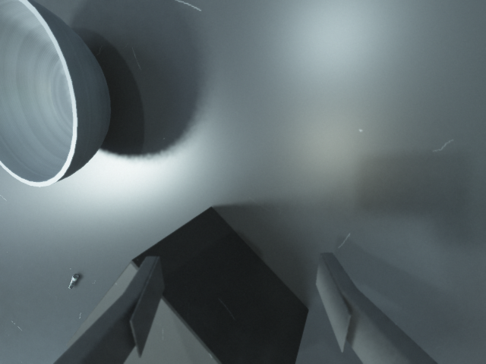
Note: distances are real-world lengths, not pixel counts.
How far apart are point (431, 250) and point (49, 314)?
410mm

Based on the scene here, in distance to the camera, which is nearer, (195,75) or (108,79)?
(195,75)

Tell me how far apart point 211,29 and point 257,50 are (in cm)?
3.0

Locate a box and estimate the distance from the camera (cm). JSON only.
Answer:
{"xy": [213, 301], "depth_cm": 12.7}

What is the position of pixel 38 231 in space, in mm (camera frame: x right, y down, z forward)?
(-222, 54, 280)

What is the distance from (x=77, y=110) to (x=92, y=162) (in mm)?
87

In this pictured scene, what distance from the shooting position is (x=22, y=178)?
7.00 inches

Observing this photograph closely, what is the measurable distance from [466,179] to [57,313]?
412 mm

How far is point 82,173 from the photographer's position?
0.736ft

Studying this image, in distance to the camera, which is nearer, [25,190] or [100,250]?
[100,250]

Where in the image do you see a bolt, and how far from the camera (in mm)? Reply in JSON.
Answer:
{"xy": [74, 279], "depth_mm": 265}

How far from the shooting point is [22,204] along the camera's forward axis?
27.9cm

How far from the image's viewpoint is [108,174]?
21.1 centimetres

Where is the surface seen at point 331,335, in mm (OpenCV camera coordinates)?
(57, 99, 167)

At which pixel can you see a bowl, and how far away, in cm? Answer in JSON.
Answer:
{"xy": [47, 95], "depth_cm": 20.6}

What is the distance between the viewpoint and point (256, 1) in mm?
132

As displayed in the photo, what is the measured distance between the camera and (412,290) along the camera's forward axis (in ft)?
0.46

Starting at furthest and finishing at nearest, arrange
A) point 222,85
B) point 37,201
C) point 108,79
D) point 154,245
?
point 37,201, point 108,79, point 222,85, point 154,245

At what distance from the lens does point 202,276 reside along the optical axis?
133mm

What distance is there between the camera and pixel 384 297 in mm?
146
